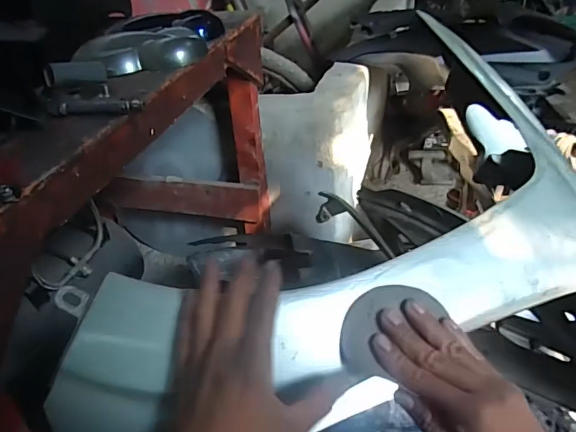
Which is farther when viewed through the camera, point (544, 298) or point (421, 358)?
point (544, 298)

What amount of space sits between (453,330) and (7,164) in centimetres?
41.2

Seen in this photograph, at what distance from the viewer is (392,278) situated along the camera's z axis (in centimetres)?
39.1

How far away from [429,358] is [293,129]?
734 mm

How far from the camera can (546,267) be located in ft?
1.39

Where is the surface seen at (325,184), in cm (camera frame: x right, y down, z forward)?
(8.0, -6.9, 106.0)

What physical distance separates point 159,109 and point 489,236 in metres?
0.40

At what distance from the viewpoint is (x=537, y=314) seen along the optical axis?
2.258 ft

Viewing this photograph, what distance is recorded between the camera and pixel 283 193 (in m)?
1.11

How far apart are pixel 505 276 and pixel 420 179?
3.871 ft

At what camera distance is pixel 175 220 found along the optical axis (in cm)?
123.6

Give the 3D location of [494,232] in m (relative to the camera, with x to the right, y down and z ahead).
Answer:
(0.176, 0.015, 0.423)

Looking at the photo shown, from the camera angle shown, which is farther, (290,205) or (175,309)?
(290,205)

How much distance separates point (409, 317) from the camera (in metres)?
0.38

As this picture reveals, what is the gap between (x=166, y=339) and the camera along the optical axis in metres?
0.34

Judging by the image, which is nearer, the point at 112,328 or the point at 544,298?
the point at 112,328

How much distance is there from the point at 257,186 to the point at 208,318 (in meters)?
0.72

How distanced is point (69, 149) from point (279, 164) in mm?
677

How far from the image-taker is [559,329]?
2.191 feet

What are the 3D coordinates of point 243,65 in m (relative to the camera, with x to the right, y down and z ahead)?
(-0.080, -0.264, 0.831)

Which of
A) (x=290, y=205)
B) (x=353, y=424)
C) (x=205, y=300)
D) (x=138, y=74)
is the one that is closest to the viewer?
(x=205, y=300)

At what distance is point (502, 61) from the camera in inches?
44.44

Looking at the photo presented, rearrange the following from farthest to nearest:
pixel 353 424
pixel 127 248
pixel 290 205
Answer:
1. pixel 290 205
2. pixel 127 248
3. pixel 353 424
